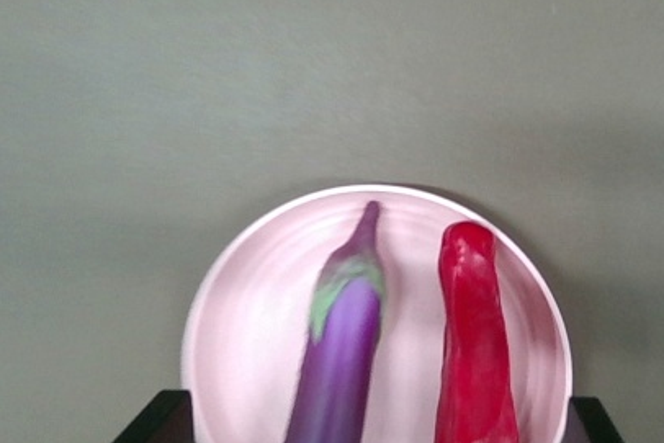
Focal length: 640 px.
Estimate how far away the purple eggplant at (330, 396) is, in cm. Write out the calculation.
True size ≈ 3.4 cm
Edge pixels: (298, 388), (366, 406)
Size in pixels = sqrt((366 - 298)^2 + (406 - 388)^2) = 70 px
Distance from the camera = focal length * true size / size in pixels = 640 * 3.4 / 70 = 31.1 cm
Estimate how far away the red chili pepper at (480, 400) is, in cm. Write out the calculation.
True size ≈ 3.6 cm
Edge pixels: (439, 400), (514, 400)
Size in pixels = 514 - 439 = 75 px
Distance from the camera = focal length * true size / size in pixels = 640 * 3.6 / 75 = 30.7 cm
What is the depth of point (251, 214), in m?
0.342
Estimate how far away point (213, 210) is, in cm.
34.4
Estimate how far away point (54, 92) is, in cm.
34.4
